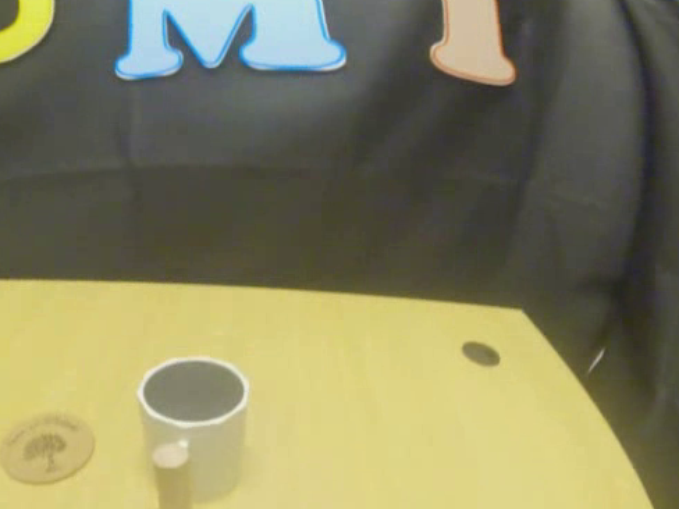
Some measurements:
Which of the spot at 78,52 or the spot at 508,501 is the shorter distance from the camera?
spot at 508,501
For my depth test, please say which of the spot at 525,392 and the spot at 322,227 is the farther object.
spot at 322,227
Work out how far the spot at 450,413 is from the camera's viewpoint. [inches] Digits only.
15.9
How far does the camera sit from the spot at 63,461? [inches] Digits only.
10.1
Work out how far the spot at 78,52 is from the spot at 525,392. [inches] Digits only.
32.2
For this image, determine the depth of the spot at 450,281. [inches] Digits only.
28.7
